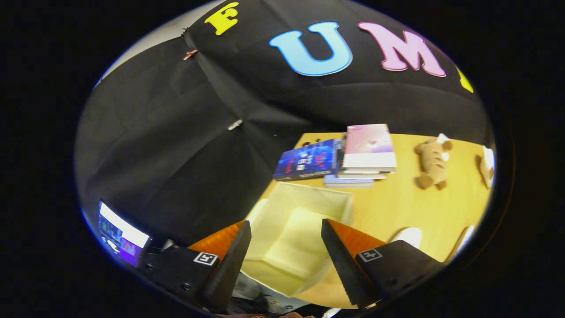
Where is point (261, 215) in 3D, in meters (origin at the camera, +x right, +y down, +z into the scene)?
(-0.064, 0.155, 0.359)

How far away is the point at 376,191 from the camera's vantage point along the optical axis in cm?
39.1

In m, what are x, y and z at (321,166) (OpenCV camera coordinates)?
(0.120, 0.006, 0.481)

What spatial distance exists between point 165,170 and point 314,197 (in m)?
0.76

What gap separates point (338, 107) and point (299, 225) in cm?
60.7

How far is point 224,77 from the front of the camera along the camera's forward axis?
0.70m

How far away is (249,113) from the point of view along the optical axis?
34.15 inches

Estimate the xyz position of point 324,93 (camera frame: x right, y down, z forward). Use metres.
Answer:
(0.179, -0.383, 0.586)

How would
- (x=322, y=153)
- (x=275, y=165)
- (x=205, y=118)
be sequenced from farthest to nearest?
(x=275, y=165) → (x=205, y=118) → (x=322, y=153)

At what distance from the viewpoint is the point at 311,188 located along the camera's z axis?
337mm

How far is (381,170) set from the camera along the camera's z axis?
13.87 inches

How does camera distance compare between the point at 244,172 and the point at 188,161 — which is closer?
the point at 188,161

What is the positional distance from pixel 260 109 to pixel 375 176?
0.77 m

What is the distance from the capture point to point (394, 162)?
1.066ft

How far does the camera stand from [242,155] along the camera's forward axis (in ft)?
3.09

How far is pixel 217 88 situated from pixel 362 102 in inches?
33.32

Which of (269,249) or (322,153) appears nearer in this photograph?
(269,249)

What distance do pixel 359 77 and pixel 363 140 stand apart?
0.32m

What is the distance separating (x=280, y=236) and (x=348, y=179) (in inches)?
11.95

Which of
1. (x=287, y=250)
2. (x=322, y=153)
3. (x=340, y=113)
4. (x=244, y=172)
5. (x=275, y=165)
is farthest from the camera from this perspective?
(x=275, y=165)

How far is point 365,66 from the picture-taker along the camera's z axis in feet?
1.24

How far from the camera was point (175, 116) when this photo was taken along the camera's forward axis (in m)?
0.61

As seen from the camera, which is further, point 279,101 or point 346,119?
point 279,101
